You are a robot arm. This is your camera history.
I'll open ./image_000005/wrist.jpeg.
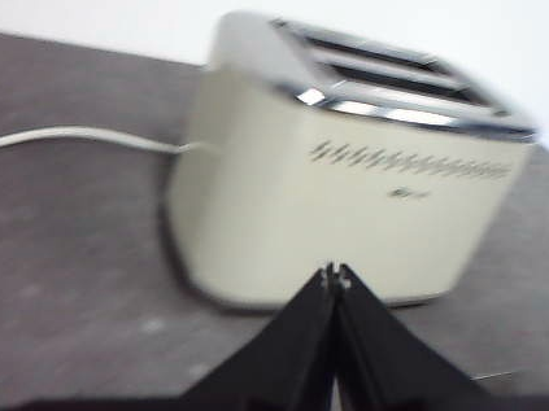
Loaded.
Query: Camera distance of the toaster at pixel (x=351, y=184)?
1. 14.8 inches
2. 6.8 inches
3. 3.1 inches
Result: 1. 14.8 inches
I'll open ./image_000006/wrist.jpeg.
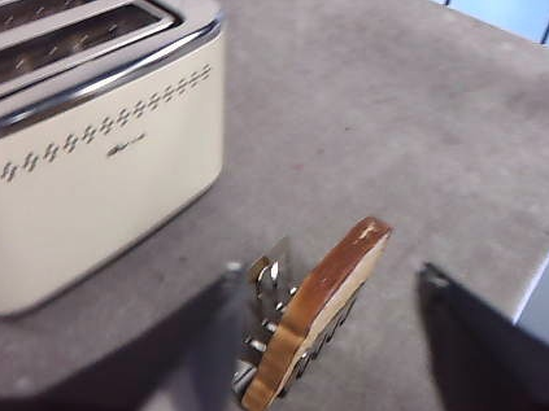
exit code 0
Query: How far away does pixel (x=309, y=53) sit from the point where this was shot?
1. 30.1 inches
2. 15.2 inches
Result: 1. 30.1 inches
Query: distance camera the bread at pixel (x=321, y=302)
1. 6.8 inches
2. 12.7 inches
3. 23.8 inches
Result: 2. 12.7 inches
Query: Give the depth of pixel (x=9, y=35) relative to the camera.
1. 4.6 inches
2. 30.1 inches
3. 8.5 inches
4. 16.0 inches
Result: 4. 16.0 inches
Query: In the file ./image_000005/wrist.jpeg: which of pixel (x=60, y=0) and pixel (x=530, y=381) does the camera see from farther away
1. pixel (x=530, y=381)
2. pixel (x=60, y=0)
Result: 2. pixel (x=60, y=0)
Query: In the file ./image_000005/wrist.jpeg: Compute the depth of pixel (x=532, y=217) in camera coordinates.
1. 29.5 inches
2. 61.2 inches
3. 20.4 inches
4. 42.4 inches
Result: 1. 29.5 inches
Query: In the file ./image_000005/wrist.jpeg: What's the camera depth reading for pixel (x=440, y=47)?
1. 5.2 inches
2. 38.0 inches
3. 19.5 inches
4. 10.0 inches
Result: 2. 38.0 inches
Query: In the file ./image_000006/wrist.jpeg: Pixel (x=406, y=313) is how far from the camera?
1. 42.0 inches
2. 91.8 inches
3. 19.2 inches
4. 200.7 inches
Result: 3. 19.2 inches
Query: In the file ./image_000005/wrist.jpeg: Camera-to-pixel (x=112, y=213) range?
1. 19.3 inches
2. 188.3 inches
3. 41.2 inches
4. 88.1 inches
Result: 1. 19.3 inches
